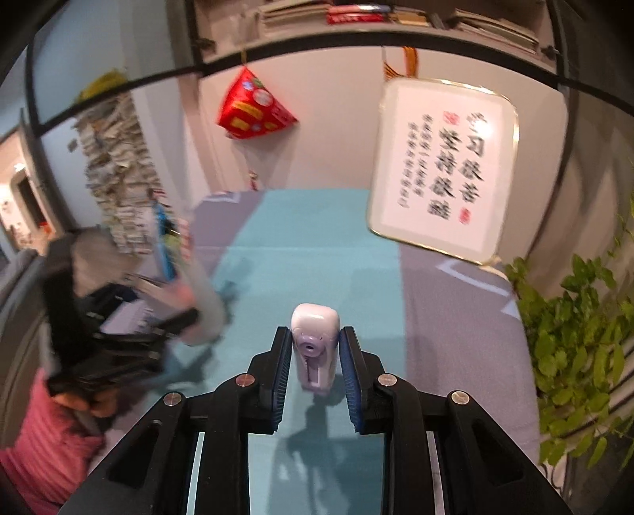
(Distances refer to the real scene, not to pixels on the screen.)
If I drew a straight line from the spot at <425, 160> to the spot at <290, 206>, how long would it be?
Approximately 9.9 inches.

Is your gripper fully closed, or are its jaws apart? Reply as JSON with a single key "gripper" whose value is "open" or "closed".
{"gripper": "open"}

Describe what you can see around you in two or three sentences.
I'm facing a cloth-covered table in a room, with a small pale purple and white object between the tips of my black jaws. A white sign with Chinese writing and a red packet hang at the back, below a shelf holding books and papers. A leafy green plant is on the right, and on the left someone in a pink sleeve holds another black device near a blurry container.

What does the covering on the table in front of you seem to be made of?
It seems to be made of fabric.

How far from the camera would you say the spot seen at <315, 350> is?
Approximately 4.7 inches.

